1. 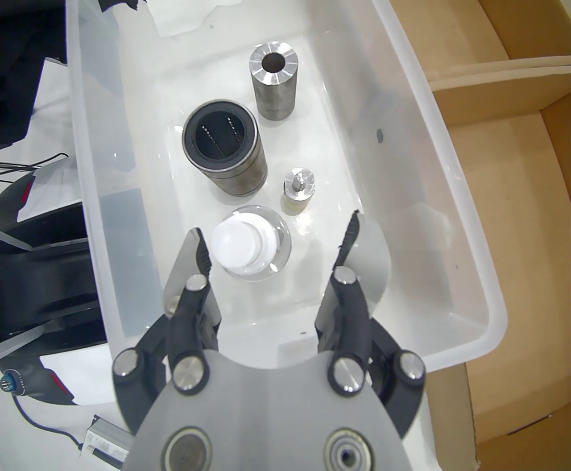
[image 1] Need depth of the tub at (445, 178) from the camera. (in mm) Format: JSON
{"answer_mm": 104}
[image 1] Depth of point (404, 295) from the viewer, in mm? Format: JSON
{"answer_mm": 171}
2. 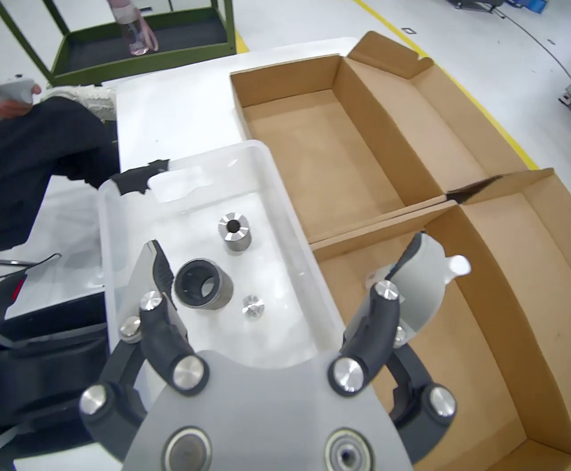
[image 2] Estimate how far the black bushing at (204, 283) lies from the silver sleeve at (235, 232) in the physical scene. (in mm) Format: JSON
{"answer_mm": 83}
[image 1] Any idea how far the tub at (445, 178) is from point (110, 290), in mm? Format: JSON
{"answer_mm": 180}
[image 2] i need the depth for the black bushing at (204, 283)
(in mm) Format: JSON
{"answer_mm": 286}
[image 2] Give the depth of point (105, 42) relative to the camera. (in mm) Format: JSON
{"answer_mm": 806}
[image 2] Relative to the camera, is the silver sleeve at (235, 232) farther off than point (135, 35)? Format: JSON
{"answer": false}
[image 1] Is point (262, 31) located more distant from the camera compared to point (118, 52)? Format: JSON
{"answer": true}
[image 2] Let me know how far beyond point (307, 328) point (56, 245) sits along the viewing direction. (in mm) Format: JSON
{"answer_mm": 619}
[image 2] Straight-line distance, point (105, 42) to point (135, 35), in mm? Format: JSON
{"answer_mm": 207}
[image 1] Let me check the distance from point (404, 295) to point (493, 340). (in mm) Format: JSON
{"answer_mm": 76}
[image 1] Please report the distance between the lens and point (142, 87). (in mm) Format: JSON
{"answer_mm": 217}
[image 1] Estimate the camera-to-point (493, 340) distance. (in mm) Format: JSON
{"answer_mm": 95}
